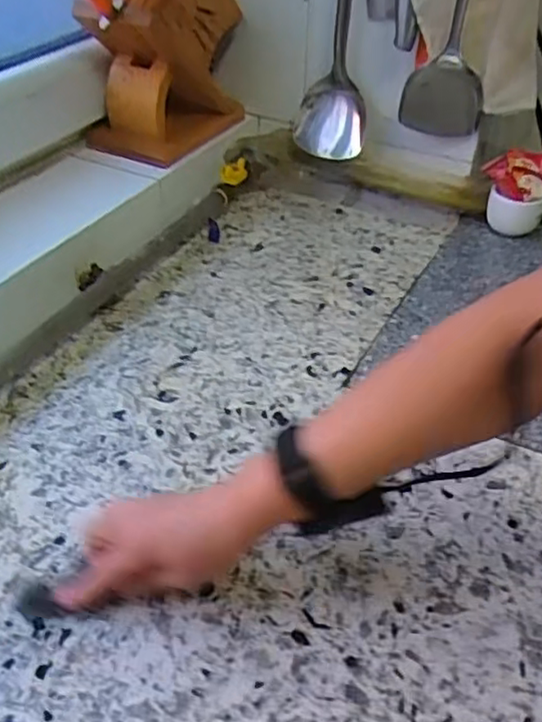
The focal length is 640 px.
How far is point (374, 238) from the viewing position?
82.6cm

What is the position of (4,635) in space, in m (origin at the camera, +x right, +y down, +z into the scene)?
(-0.178, 0.183, 0.408)

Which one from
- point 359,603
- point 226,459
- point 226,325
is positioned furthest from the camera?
point 226,325

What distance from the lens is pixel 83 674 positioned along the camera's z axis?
387 millimetres

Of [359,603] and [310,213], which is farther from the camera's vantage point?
[310,213]

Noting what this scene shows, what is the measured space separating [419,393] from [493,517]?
0.196 m

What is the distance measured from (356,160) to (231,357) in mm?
382

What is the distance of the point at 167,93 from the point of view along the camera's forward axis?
0.817 meters

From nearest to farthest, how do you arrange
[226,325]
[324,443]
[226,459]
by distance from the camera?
[324,443] → [226,459] → [226,325]

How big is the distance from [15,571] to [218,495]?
17.1cm

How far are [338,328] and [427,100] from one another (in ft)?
1.212

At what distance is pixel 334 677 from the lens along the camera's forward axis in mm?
388

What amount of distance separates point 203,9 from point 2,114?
25.9 centimetres

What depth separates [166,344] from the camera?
2.147ft

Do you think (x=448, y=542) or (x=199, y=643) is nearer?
(x=199, y=643)

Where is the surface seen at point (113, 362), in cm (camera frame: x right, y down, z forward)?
(-15.4, 0.3, 63.1)

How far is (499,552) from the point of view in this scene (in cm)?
46.4

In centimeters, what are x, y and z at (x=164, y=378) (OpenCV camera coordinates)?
(-10.1, 1.8, 61.4)

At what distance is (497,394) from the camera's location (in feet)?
1.132

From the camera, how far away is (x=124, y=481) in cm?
51.6

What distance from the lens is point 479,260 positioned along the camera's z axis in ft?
2.602

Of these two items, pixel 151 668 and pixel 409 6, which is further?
pixel 409 6

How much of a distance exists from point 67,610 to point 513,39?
2.346 feet
